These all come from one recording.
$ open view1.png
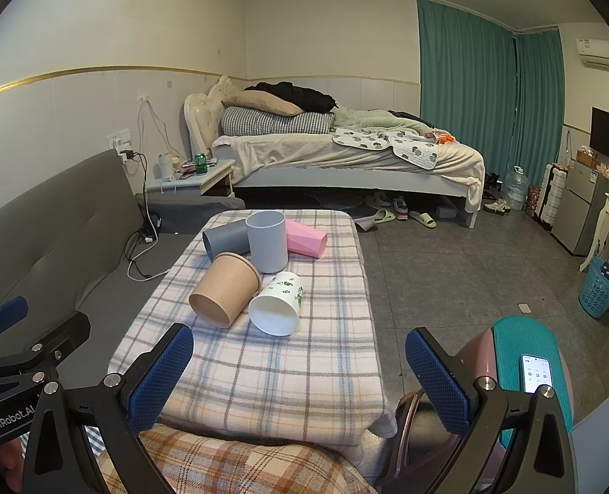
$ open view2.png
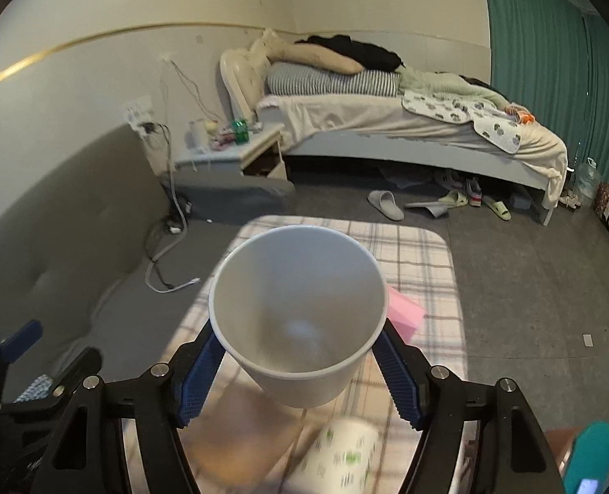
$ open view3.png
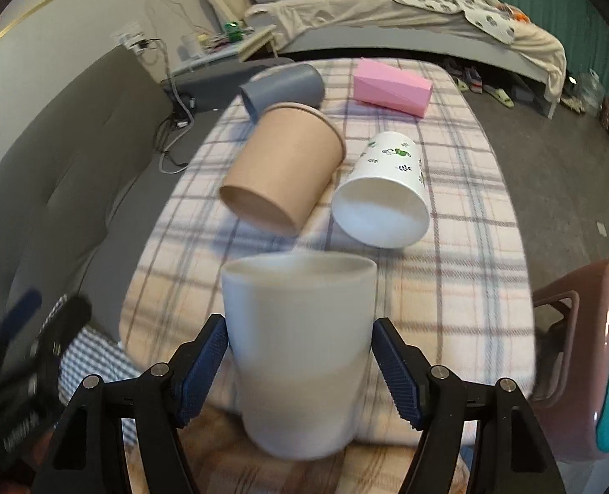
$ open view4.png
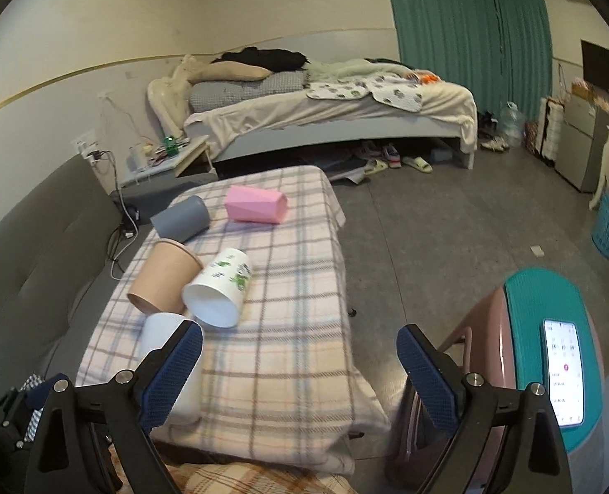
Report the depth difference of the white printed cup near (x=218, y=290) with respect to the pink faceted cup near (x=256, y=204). Approx. -16.3 centimetres.
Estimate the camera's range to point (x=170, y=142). Approx. 108.7 centimetres.
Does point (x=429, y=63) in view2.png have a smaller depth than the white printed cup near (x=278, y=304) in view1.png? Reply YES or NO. NO.
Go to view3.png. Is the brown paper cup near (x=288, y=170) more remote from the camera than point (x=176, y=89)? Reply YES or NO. NO.
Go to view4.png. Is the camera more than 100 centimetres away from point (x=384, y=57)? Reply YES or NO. YES.
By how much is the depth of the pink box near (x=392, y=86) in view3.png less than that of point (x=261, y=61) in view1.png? 218.4 centimetres.
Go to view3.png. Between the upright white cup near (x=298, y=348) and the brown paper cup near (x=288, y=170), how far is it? Approx. 12.9 centimetres.
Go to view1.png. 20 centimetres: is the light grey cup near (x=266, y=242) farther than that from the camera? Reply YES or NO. YES.
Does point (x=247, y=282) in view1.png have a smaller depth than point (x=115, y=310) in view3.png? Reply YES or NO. YES.
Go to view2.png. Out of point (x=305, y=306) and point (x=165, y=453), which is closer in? Point (x=165, y=453).
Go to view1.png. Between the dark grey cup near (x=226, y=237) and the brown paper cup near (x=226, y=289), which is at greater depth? The dark grey cup.
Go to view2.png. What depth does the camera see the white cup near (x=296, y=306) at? Approx. 14.5 centimetres.
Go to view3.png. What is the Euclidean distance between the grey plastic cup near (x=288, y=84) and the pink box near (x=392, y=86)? Approx. 12.9 centimetres.
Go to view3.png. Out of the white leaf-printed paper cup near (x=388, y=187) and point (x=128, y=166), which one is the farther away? Point (x=128, y=166).
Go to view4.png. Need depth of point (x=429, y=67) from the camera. Approx. 221.8 centimetres.
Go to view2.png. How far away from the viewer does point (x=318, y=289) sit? Approx. 13.6 centimetres.
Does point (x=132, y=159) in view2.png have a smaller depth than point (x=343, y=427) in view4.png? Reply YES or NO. NO.
